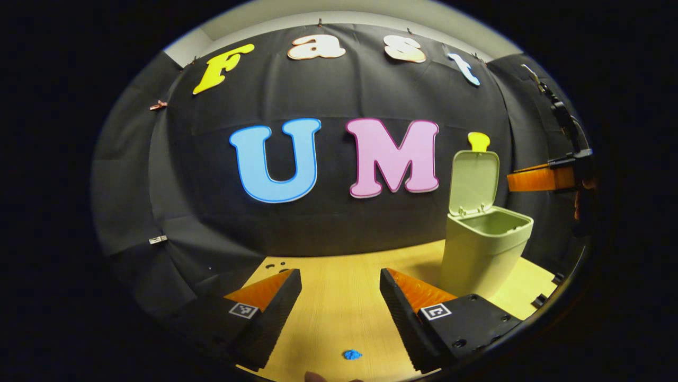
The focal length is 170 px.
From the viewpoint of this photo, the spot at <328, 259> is 45 centimeters away.
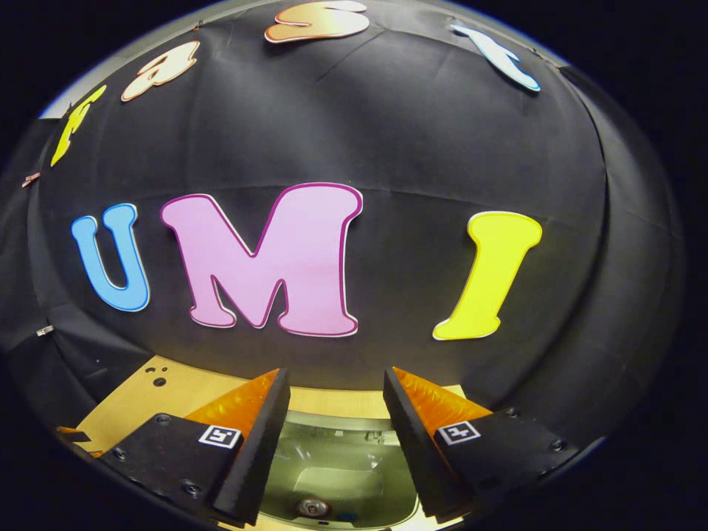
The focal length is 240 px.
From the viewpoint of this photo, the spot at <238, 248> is 35 centimeters away.
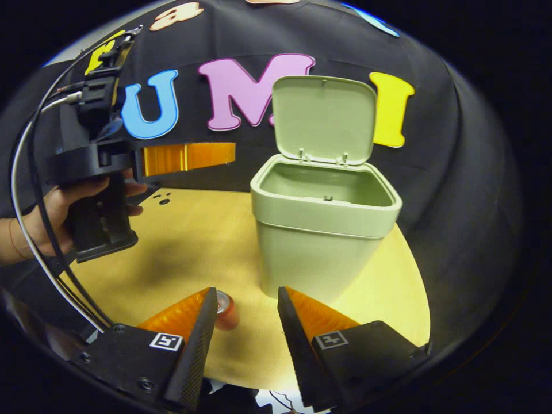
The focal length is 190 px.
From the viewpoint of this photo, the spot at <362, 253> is 24 centimeters away.
